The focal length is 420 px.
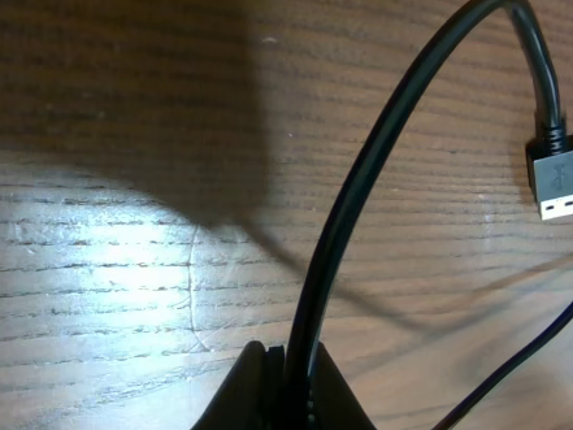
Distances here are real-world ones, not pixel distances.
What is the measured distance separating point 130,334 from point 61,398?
2.9cm

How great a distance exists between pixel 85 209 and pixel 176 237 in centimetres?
2.2

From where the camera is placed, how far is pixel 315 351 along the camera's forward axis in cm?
8.0

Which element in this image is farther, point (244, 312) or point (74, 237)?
point (244, 312)

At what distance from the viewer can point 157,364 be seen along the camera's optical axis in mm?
126

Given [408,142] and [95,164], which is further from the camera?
[408,142]

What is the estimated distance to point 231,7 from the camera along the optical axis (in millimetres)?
79

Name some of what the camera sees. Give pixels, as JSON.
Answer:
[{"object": "black cable", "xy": [331, 243]}]

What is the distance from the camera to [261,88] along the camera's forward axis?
0.296 ft

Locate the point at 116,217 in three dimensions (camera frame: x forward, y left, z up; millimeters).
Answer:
(94, 38, -1)

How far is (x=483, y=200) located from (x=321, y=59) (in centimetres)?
8.2

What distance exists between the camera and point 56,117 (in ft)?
0.26

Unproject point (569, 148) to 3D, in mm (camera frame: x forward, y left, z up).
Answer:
(133, -90, 21)

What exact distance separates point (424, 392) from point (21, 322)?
18.2cm

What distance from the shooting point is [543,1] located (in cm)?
10.5

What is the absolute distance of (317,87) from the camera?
95mm

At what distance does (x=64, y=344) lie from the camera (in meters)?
0.11
